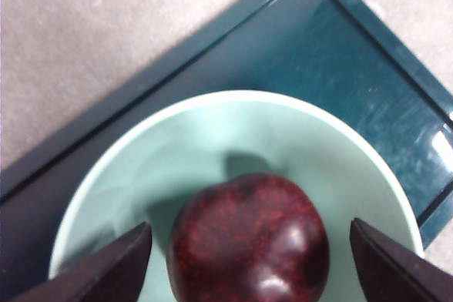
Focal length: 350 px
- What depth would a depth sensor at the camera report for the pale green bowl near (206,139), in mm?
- 150 mm.
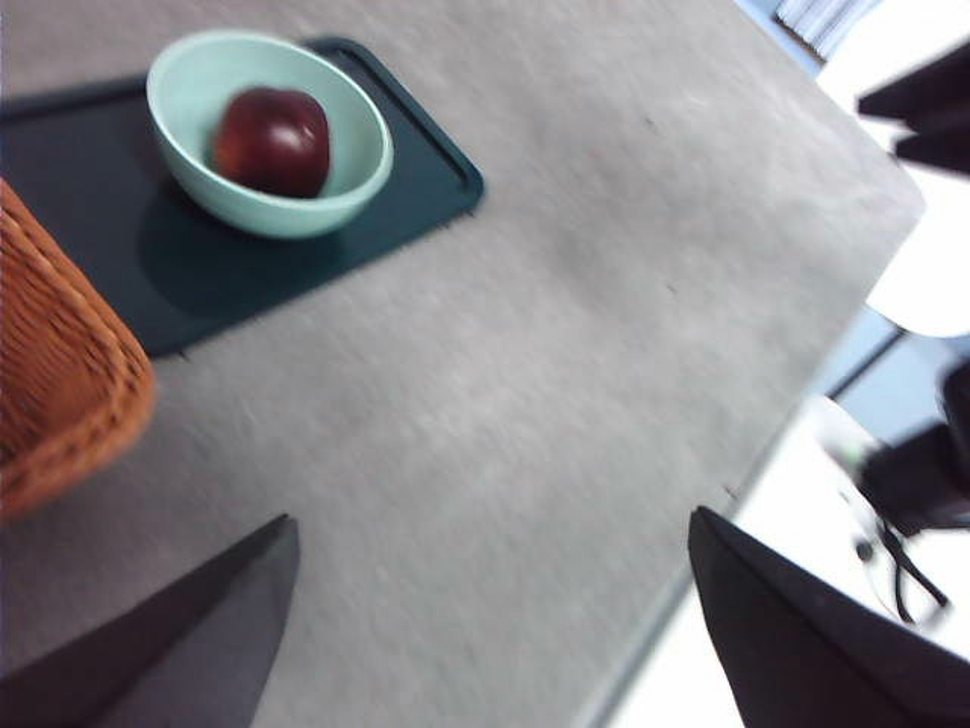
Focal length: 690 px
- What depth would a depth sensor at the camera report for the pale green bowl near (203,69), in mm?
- 375 mm.
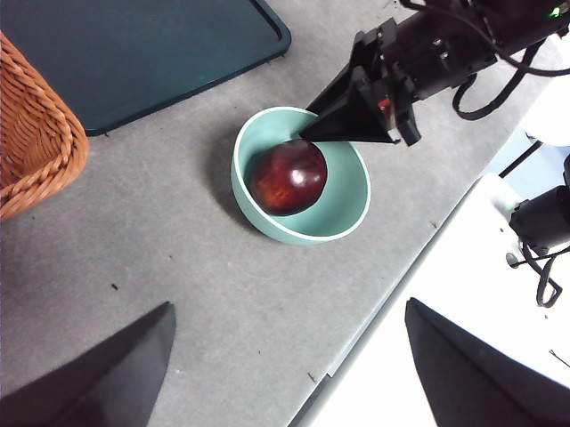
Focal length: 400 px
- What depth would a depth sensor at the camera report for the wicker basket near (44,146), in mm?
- 250 mm.
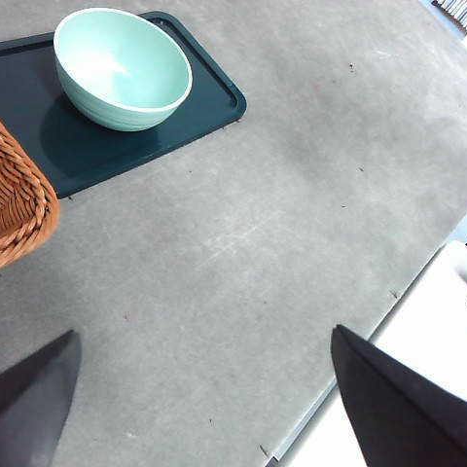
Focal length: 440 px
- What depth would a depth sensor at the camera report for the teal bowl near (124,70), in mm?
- 443 mm.
